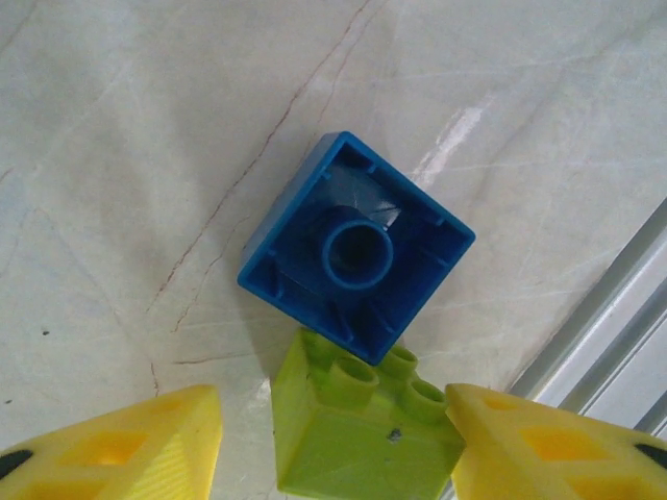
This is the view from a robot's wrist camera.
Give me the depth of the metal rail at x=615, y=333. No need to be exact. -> approx. 12 centimetres
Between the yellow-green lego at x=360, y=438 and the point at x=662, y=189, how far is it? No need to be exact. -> approx. 10 centimetres
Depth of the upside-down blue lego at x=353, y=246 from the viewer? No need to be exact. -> approx. 8 centimetres
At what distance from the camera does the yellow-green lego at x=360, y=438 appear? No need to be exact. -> approx. 7 centimetres
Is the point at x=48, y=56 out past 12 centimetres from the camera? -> no
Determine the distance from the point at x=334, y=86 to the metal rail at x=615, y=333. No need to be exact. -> approx. 10 centimetres
